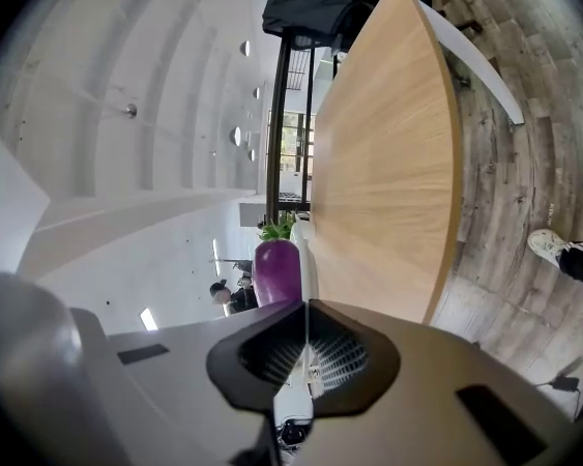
<question>In this photo, does the tabletop at (386, 167) lie less than 50cm from the point the shot was taken from? True or false?</question>
<answer>True</answer>
<question>The spot at pixel (366, 168) — depth? Report lengths in cm.</question>
<answer>About 27.4cm</answer>
<question>The spot at pixel (387, 158) and the tabletop at (386, 167): distance? Report lengths in cm.</question>
<answer>About 1.4cm</answer>
<question>Does the spot at pixel (166, 285) or the spot at pixel (382, 223) sit farther from the camera?</question>
<answer>The spot at pixel (166, 285)</answer>
<question>Estimate depth: the spot at pixel (387, 158). Report lengths in cm.</question>
<answer>About 20.9cm</answer>
<question>Is the spot at pixel (363, 193) farther from the camera than the spot at pixel (284, 230)? True or false?</question>
<answer>False</answer>
<question>Would the spot at pixel (180, 290) be more than 100cm from the camera in this shot? True or false?</question>
<answer>True</answer>
